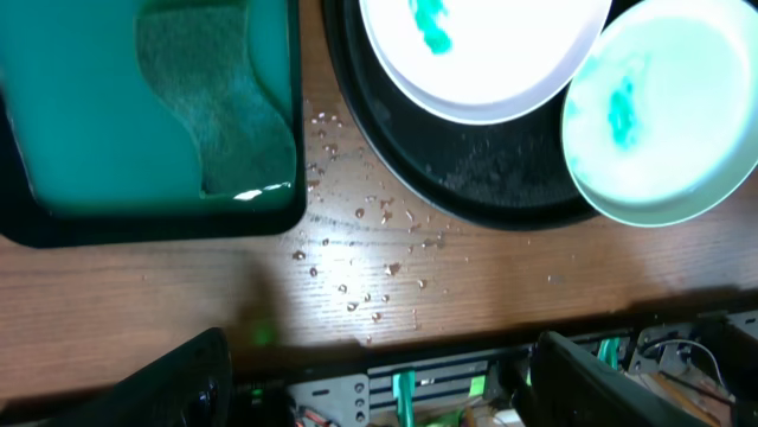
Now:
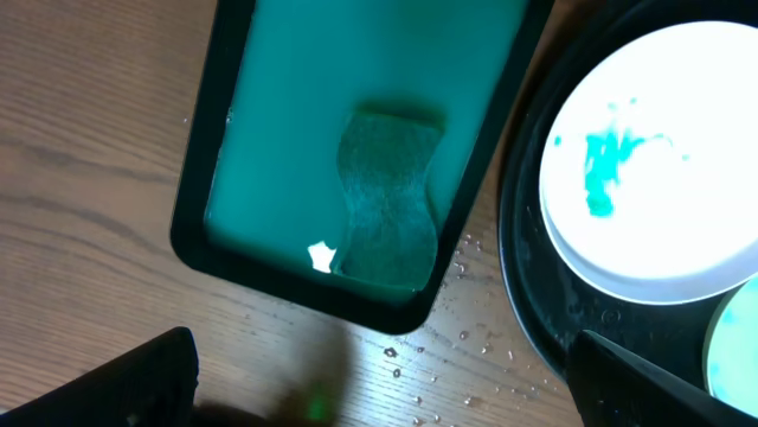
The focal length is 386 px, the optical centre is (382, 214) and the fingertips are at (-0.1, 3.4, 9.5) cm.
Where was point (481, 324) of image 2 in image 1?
[371, 196]
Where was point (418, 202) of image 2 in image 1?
[253, 95]
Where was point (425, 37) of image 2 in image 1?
out of view
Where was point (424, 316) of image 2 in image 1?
[304, 206]
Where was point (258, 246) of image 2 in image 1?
[113, 202]
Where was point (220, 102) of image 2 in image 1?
out of view
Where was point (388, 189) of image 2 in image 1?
[211, 90]
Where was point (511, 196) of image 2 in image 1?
[345, 58]
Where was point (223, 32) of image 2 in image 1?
out of view
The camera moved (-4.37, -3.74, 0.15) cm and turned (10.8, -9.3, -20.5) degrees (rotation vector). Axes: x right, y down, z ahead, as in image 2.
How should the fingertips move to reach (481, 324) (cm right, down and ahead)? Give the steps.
In image 1: (371, 196)
Lens distortion: small
With the camera's turn undone = (371, 196) rotated by (-10.8, 9.3, 20.5) degrees = (427, 276)
Parallax in x = 427 - 481 = -54 px
Pixels from centre = 427 - 382 = 45 px
Depth = (focal length × move right - pixels from centre × move ahead) / parallax = (386 × (-4.37) - 45 × 0.15) / (-54) = (-1686.82 - 6.75) / (-54) = -1693.57 / (-54) = 31.4 cm
Right of the camera = (x - centre x) × depth / focal length = (481 - 382) × 31.4 / 386 = 8.1 cm
Down from the camera = (y - centre y) × depth / focal length = (324 - 214) × 31.4 / 386 = 8.9 cm
From the fingertips = (right, down, depth) - fingertips = (8.1, 8.9, 31.4) - (-0.1, 3.4, 9.5) = (8.2, 5.5, 21.9) cm
Would closing now pinch that exact spot? no
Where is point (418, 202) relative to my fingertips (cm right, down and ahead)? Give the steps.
In image 1: (253, 95)
Lens distortion: small
With the camera's turn undone = (253, 95) rotated by (-10.8, 9.3, 20.5) degrees = (356, 149)
Parallax in x = 356 - 418 = -62 px
Pixels from centre = 356 - 382 = -26 px
Depth = (focal length × move right - pixels from centre × move ahead) / parallax = (386 × (-4.37) - (-26) × 0.15) / (-62) = (-1686.82 - (-3.9)) / (-62) = -1682.92 / (-62) = 27.1 cm
Right of the camera = (x - centre x) × depth / focal length = (418 - 382) × 27.1 / 386 = 2.5 cm
Down from the camera = (y - centre y) × depth / focal length = (202 - 214) × 27.1 / 386 = -0.8 cm
From the fingertips = (right, down, depth) - fingertips = (2.5, -0.8, 27.1) - (-0.1, 3.4, 9.5) = (2.6, -4.2, 17.6) cm
Would closing now pinch that exact spot? no
